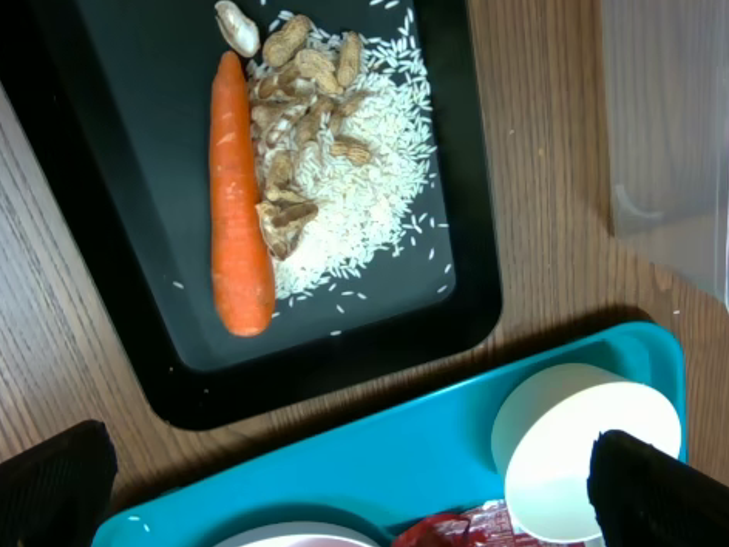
Would the centre of the photo get closer to the white bowl near (x=576, y=402) if the white bowl near (x=576, y=402) were nudged slightly rightward?
=> no
To turn away from the black tray near (x=102, y=54), should the wrist camera pan right or left?
=> right
